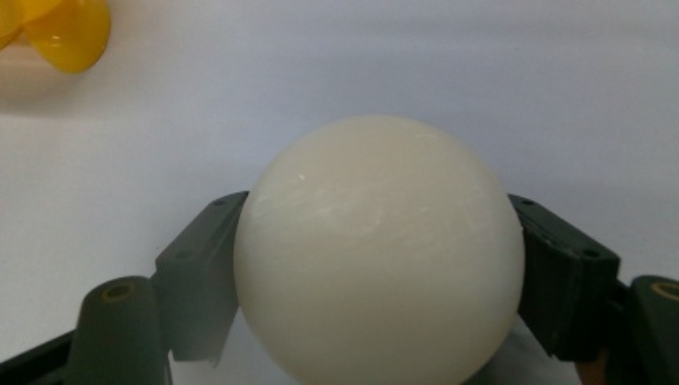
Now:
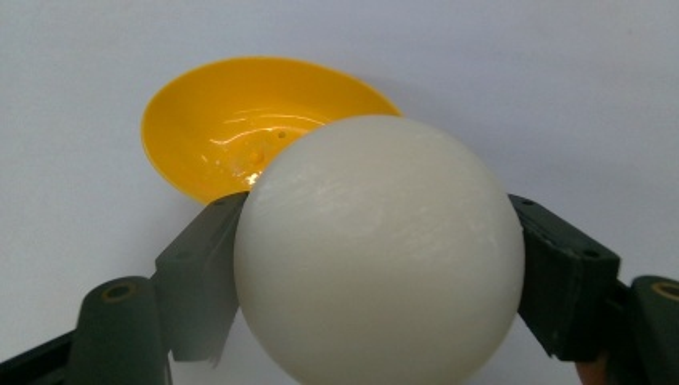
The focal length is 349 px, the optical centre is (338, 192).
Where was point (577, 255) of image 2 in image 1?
on the gripper
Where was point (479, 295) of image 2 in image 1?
moved
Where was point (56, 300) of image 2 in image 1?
out of view
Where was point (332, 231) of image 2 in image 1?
moved
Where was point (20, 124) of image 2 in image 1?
out of view
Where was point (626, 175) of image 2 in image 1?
out of view
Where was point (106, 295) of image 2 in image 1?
on the gripper
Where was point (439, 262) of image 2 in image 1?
moved
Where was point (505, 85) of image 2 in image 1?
out of view
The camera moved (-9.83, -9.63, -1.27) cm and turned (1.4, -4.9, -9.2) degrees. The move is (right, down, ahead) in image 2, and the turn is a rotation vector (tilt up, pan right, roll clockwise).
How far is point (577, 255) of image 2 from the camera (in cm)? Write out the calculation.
Match in image 1: it moves with the camera, so can't triangulate
Depth by eye ≈ 6.6 cm
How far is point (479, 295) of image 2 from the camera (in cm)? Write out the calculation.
Match in image 1: it moved, so can't triangulate
Depth by eye ≈ 6.9 cm
